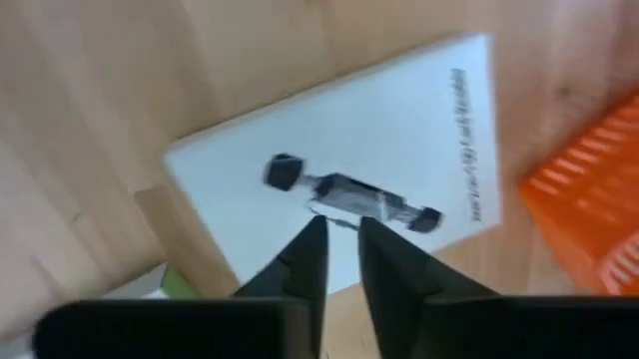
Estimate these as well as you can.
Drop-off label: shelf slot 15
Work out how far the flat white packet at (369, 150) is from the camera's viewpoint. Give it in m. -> 0.127
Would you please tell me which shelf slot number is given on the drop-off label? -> The label gives shelf slot 15.
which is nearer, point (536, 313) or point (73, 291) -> point (536, 313)
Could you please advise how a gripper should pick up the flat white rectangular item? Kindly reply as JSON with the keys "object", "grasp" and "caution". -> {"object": "flat white rectangular item", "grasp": "close the fingers gently on two opposite edges", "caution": "avoid squeezing hard enough to dent or bend it"}
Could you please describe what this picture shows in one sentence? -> A flat white rectangular item with a dark device pictured on it and a line of text along one edge lies on a wooden surface, with a slotted orange container at the right and black gripper fingers at the bottom.
